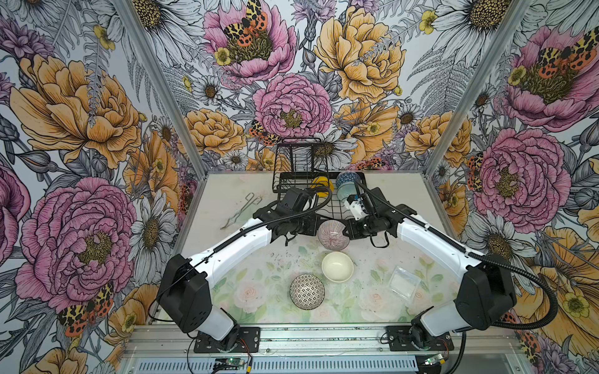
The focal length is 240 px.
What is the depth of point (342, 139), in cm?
111.7
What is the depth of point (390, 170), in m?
1.29
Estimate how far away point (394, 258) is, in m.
0.94
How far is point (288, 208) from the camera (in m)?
0.63
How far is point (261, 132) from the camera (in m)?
1.09
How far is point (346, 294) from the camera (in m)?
0.85
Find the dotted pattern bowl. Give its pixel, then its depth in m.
(307, 288), 0.847 m
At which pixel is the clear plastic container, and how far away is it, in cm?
(402, 282), 87.7 cm
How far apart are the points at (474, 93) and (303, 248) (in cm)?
91.0
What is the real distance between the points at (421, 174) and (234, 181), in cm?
98.4
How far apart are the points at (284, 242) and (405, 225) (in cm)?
32.3
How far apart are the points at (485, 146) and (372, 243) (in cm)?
59.2
